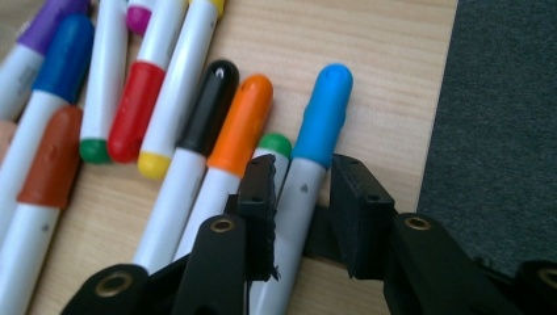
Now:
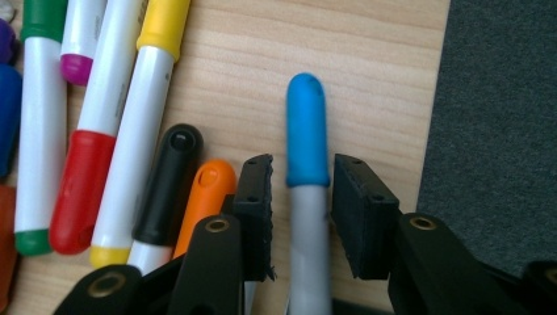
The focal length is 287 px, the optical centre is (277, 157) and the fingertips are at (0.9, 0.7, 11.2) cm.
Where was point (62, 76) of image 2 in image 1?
[126, 25]
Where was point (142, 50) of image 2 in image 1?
[193, 2]
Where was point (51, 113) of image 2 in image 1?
[115, 51]
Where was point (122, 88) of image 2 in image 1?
[174, 33]
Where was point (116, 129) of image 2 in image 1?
[166, 64]
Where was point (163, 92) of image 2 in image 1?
[208, 37]
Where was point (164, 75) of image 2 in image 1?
[210, 23]
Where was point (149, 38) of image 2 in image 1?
out of view
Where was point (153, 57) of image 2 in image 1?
[201, 6]
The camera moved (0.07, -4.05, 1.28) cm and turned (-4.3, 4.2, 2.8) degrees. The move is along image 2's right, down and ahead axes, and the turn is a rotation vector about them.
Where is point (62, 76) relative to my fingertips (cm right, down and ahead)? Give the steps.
Match in image 1: (126, 25)
Lens distortion: small
With the camera's turn undone = (126, 25) rotated by (4.3, -4.2, -2.8) degrees = (84, 0)
Shift in y = 0 - 76 = -76 px
Pixels from centre = 0 - 157 = -157 px
Depth = (focal length × move down - pixels from centre × move ahead) / shift = (287 × (-4.05) - (-157) × 1.28) / (-76) = (-1162.35 - (-200.96)) / (-76) = -961.39 / (-76) = 12.6 cm
Right of the camera ≈ -9.6 cm
Down from the camera ≈ -3.6 cm
From the fingertips = (right, down, depth) - fingertips = (-9.6, -3.6, 12.6) - (0.9, 0.7, 11.2) = (-10.5, -4.3, 1.4) cm
Is that point where the fingertips would close? no
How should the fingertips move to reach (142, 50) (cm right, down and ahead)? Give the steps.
Match in image 1: (193, 2)
Lens distortion: small
With the camera's turn undone = (193, 2) rotated by (4.3, -4.2, -2.8) degrees = (157, -26)
Shift in y = -26 - 50 = -76 px
Pixels from centre = -26 - 157 = -183 px
Depth = (focal length × move down - pixels from centre × move ahead) / shift = (287 × (-4.05) - (-183) × 1.28) / (-76) = (-1162.35 - (-234.24)) / (-76) = -928.11 / (-76) = 12.2 cm
Right of the camera = (x - centre x) × depth / focal length = (142 - 277) × 12.2 / 287 = -5.7 cm
Down from the camera = (y - centre y) × depth / focal length = (50 - 157) × 12.2 / 287 = -4.5 cm
From the fingertips = (right, down, depth) - fingertips = (-5.7, -4.5, 12.2) - (0.9, 0.7, 11.2) = (-6.6, -5.2, 1.0) cm
Is that point where the fingertips would close? no
